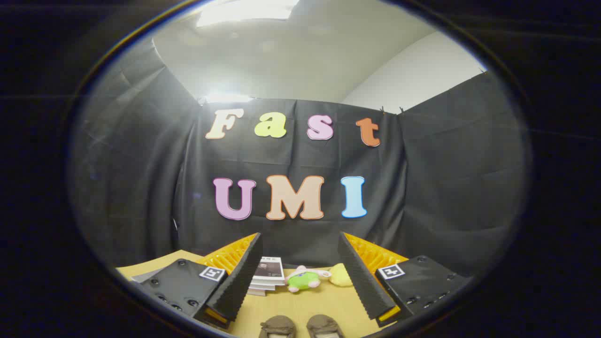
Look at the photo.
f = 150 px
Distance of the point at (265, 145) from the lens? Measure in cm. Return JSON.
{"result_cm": 107.8}
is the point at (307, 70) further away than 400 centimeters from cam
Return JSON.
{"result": false}
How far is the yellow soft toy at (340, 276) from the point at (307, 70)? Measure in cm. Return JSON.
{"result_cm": 314.7}
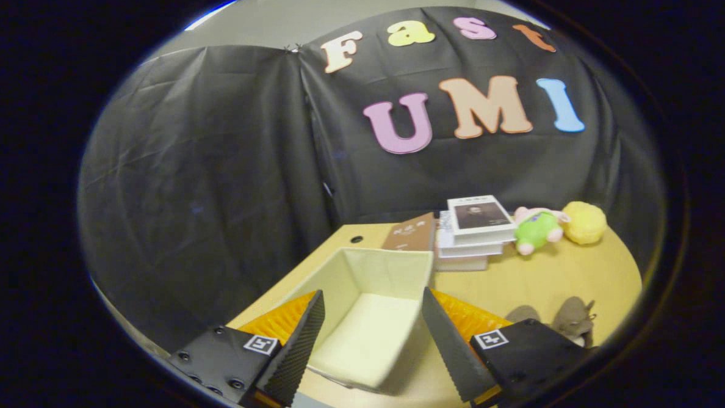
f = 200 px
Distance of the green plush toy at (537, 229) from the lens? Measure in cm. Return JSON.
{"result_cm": 37.0}
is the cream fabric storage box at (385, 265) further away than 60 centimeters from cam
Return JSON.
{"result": false}
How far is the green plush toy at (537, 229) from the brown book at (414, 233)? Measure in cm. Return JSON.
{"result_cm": 36.8}
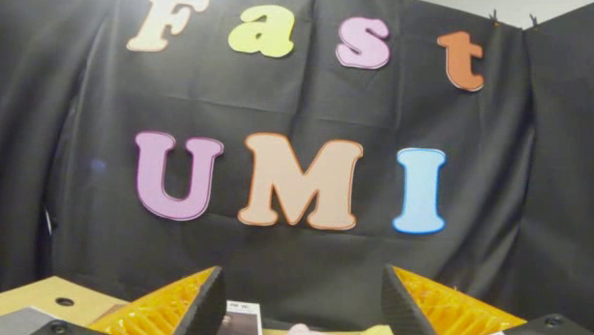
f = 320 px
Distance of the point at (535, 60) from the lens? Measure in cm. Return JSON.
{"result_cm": 106.5}
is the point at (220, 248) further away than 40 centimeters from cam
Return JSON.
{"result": true}
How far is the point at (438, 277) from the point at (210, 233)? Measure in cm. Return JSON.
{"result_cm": 76.5}
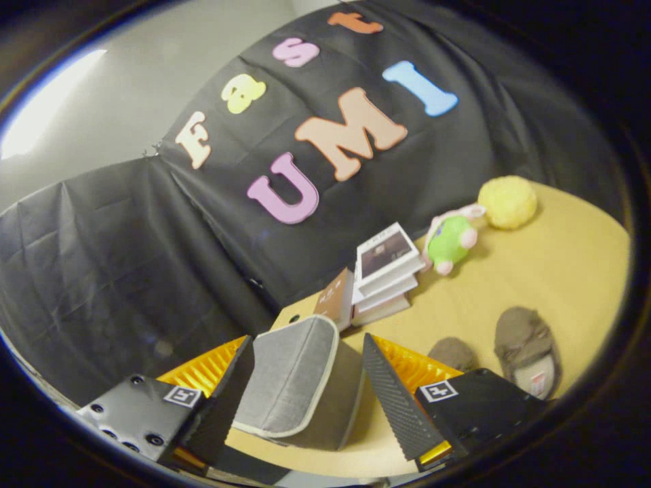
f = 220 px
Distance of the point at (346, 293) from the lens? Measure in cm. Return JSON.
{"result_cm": 60.1}
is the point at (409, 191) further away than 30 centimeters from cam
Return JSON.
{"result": true}
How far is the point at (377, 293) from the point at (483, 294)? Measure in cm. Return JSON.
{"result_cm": 25.3}
